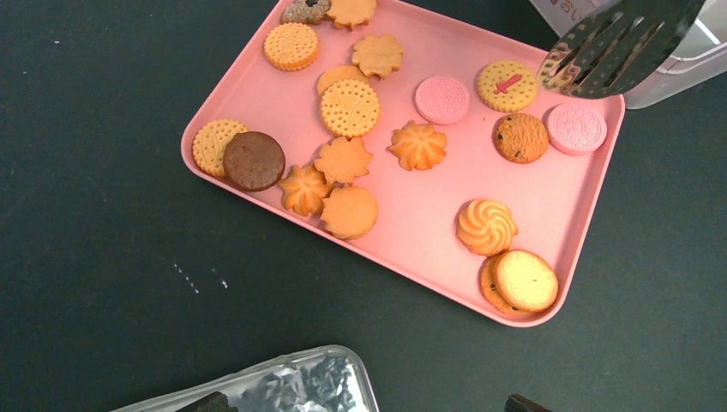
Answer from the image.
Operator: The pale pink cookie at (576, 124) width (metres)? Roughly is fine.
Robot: Approximately 0.04 m.
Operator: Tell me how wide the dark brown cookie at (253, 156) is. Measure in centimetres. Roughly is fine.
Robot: Approximately 4 cm.
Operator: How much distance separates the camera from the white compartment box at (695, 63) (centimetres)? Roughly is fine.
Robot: Approximately 26 cm.
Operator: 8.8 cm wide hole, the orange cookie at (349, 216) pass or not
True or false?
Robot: True.
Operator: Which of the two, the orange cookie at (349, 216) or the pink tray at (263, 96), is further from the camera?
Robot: The pink tray.
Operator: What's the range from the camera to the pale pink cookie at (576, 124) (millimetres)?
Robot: Approximately 287 mm.
